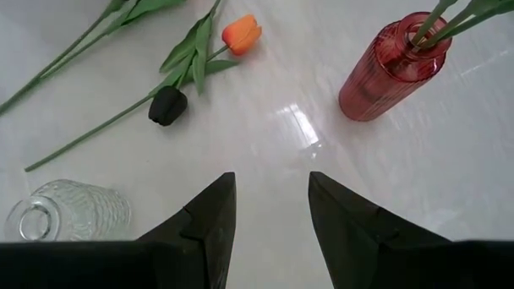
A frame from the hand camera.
> If the orange tulip seen at (242, 32) were moved to exactly where the red vase is, would it look bigger in the photo?
Yes.
> If air were blown at the red vase from the outside inward toward the photo's middle, which way would the red vase be pushed, left or right?
Left.
> Turn this picture upside down. Is the orange tulip seen at (242, 32) then on the left or right of the red vase?
Right.
> In OpenGL-style texture coordinates with v = 0 at the bottom of the image, which has the smaller v, the black tulip seen at (169, 104) or the leaf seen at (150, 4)?
The black tulip.
> In a top-to-bottom list of what's in the photo, would the black tulip seen at (169, 104) be placed after the leaf?
Yes.
> Using a depth slice that isolates whichever of the red vase and the leaf is nearer, would the slice exclude the leaf?
Yes.
